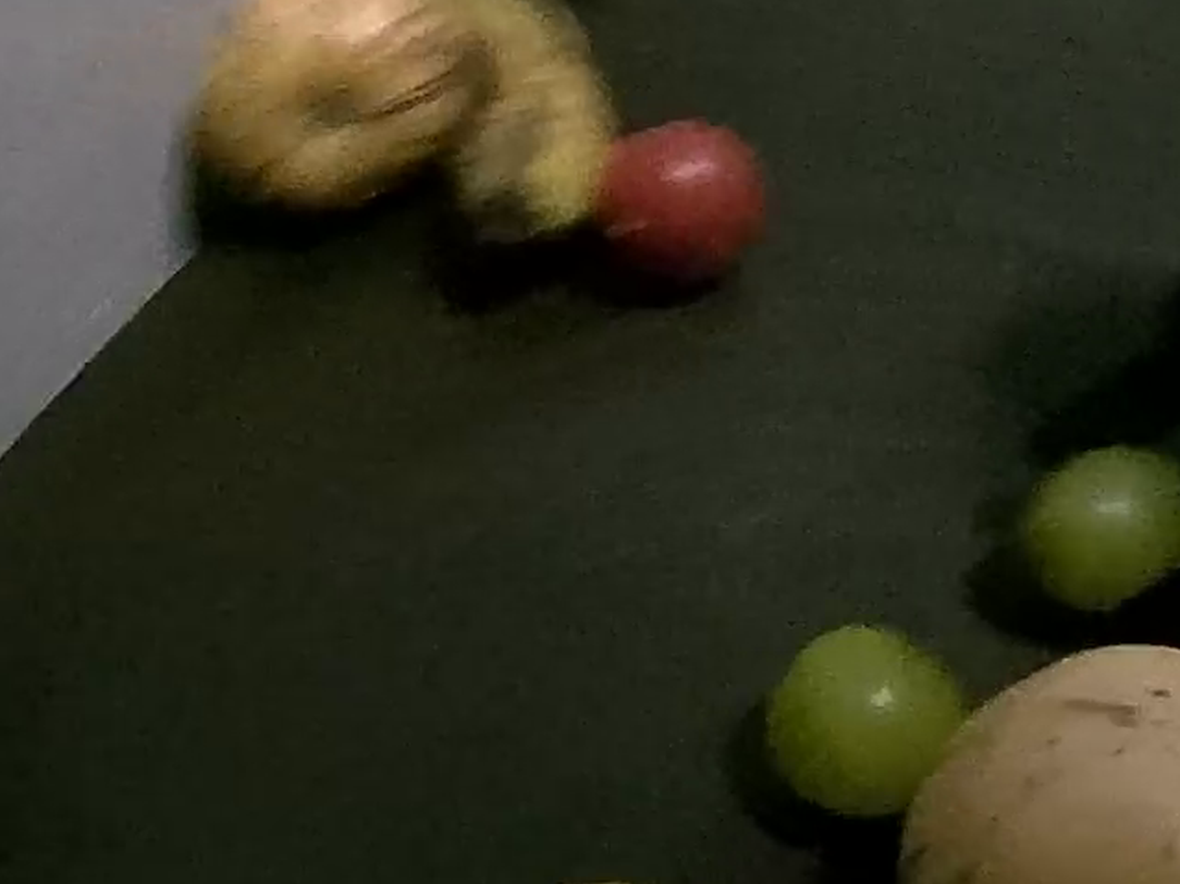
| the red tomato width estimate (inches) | 1.4 |
